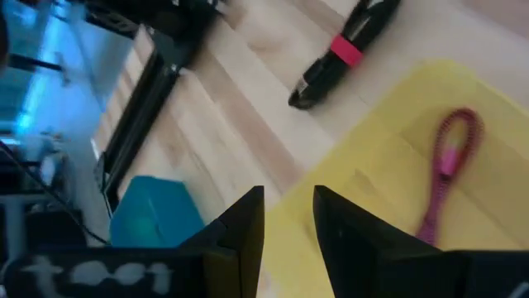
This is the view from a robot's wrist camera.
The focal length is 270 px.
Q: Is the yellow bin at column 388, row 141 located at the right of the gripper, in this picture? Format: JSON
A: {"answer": true}
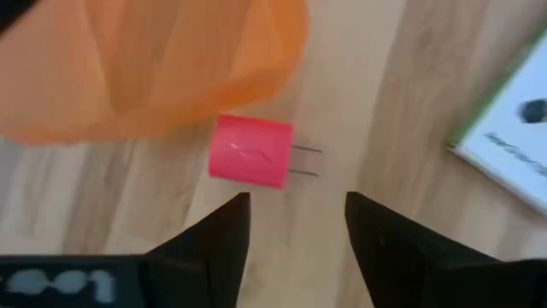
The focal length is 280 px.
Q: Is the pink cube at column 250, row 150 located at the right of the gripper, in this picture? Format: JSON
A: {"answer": false}
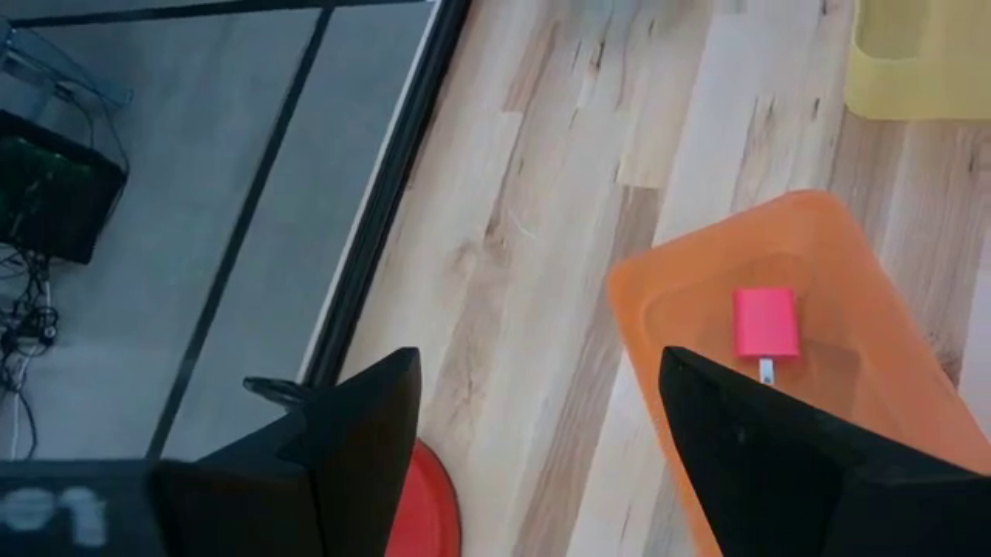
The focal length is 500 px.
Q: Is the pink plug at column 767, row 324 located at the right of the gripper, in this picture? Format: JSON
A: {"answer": true}
